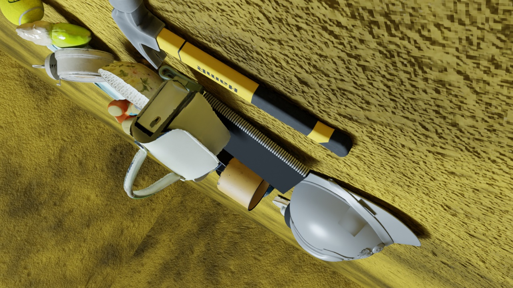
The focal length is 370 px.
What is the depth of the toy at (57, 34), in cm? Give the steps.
Edge pixels: (15, 30), (91, 37)
Real span ≈ 13.5 cm
Apparent span = sqrt((91 - 15)^2 + (37 - 30)^2) = 76 px
Distance = focal length * real span / apparent span = 370 * 13.5 / 76 = 65.7 cm
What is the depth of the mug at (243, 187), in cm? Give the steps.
Edge pixels: (223, 170), (262, 198)
Real span ≈ 11.0 cm
Apparent span = sqrt((262 - 223)^2 + (198 - 170)^2) = 48 px
Distance = focal length * real span / apparent span = 370 * 11.0 / 48 = 84.8 cm
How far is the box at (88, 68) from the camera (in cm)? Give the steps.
Edge pixels: (46, 72), (125, 98)
Real span ≈ 18.4 cm
Apparent span = sqrt((125 - 46)^2 + (98 - 72)^2) = 83 px
Distance = focal length * real span / apparent span = 370 * 18.4 / 83 = 82.0 cm
